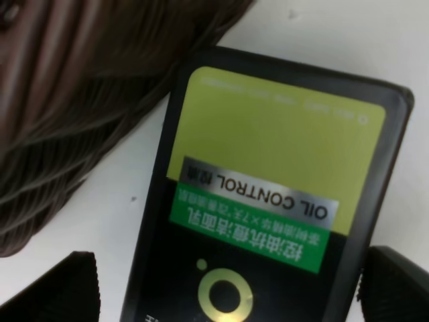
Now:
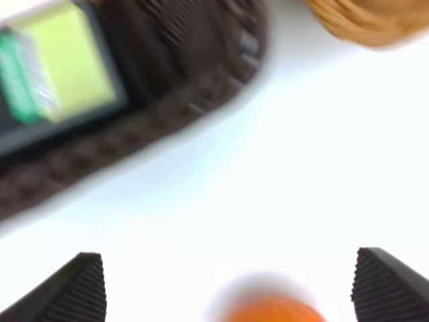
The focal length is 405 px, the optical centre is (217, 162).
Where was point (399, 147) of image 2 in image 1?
out of view
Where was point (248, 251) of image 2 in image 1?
out of view
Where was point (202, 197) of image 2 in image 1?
out of view
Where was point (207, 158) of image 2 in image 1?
out of view
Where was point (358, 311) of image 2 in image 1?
on the gripper
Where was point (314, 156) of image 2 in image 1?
out of view
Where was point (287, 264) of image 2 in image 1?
out of view
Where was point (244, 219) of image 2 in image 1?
out of view
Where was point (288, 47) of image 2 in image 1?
out of view
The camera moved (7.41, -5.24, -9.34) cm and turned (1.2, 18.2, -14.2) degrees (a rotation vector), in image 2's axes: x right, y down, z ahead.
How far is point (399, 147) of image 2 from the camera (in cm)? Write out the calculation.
Match in image 1: out of view, so can't triangulate
Depth by eye ≈ 23.3 cm
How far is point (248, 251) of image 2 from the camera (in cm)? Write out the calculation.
Match in image 1: out of view, so can't triangulate
Depth by eye ≈ 23.4 cm
